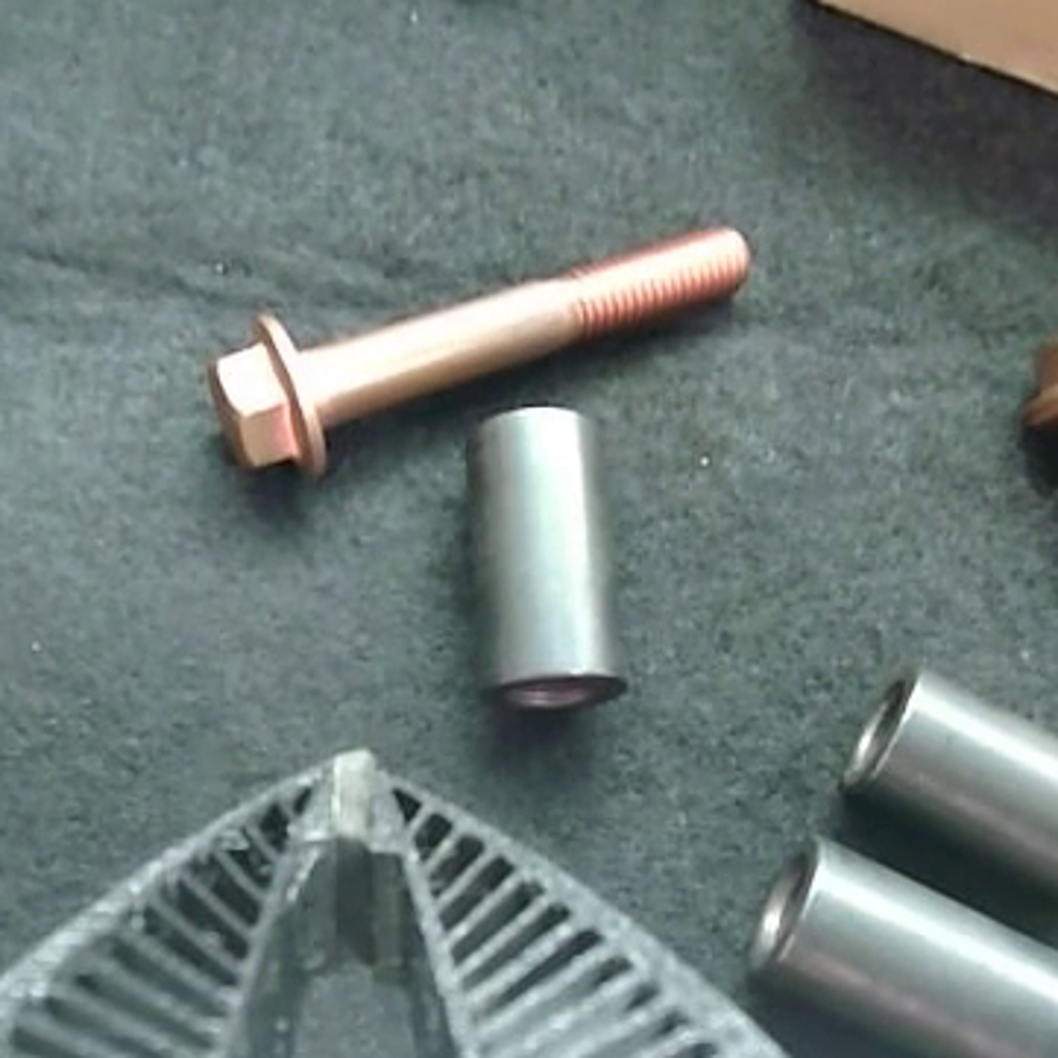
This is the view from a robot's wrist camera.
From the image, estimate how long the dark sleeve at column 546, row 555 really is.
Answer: 1.4 inches
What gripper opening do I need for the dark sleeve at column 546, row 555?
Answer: 0.6 inches
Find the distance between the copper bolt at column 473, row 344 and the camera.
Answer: 6.4 inches
